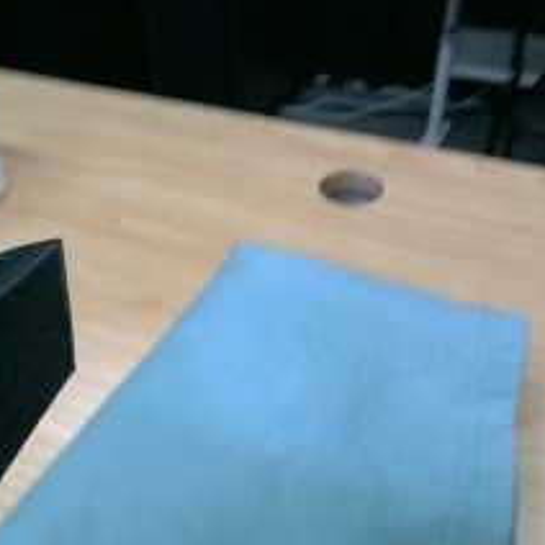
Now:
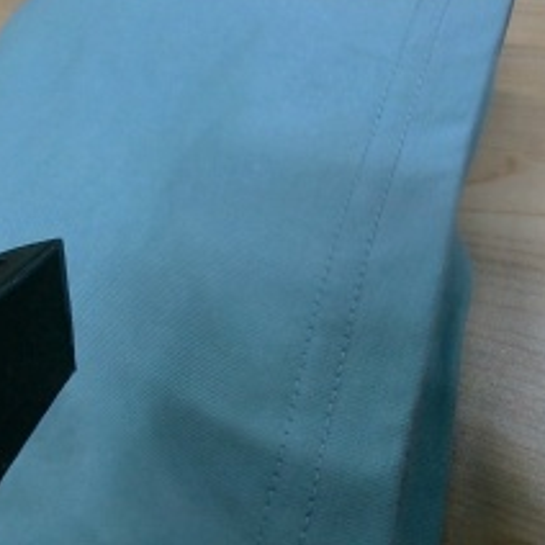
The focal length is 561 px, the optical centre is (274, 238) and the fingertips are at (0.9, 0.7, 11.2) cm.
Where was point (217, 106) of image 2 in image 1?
[375, 370]
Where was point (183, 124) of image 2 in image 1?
[355, 378]
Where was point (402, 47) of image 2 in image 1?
[476, 351]
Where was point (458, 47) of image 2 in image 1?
[506, 355]
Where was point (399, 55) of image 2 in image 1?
[476, 355]
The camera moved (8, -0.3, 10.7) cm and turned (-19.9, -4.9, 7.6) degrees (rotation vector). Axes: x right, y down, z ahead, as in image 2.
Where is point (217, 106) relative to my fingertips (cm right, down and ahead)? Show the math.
Same point in image 1: (375, 370)
Lens distortion: small
With the camera's turn undone = (375, 370) rotated by (19.9, 4.9, -7.6) degrees = (427, 156)
Disparity in x = 427 - 217 = 210 px
Pixels from centre = 427 - 274 = 153 px
Depth = (focal length · move right - pixels from centre · move ahead) / disparity = (561 · 8 - 153 · 10.7) / 210 = (4488 - 1637.1) / 210 = 2850.9 / 210 = 13.6 cm
Right of the camera = (x - centre x) · depth / focal length = (217 - 274) · 13.6 / 561 = -1.4 cm
Down from the camera = (y - centre y) · depth / focal length = (106 - 238) · 13.6 / 561 = -3.2 cm
Offset = (right, down, depth) - fingertips = (-1.4, -3.2, 13.6) - (0.9, 0.7, 11.2) = (-2.3, -3.9, 2.4) cm
If I closed now, would that point be between the fingertips? no
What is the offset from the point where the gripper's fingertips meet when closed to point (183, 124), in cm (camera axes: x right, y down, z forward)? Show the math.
Same point in image 1: (355, 378)
Lens distortion: small
With the camera's turn undone = (355, 378) rotated by (19.9, 4.9, -7.6) degrees = (408, 166)
Disparity in x = 408 - 183 = 225 px
Pixels from centre = 408 - 274 = 134 px
Depth = (focal length · move right - pixels from centre · move ahead) / disparity = (561 · 8 - 134 · 10.7) / 225 = (4488 - 1433.8) / 225 = 3054.2 / 225 = 13.6 cm
Right of the camera = (x - centre x) · depth / focal length = (183 - 274) · 13.6 / 561 = -2.2 cm
Down from the camera = (y - centre y) · depth / focal length = (124 - 238) · 13.6 / 561 = -2.8 cm
Offset = (right, down, depth) - fingertips = (-2.2, -2.8, 13.6) - (0.9, 0.7, 11.2) = (-3.1, -3.5, 2.4) cm
If I closed now, would that point be between the fingertips? no
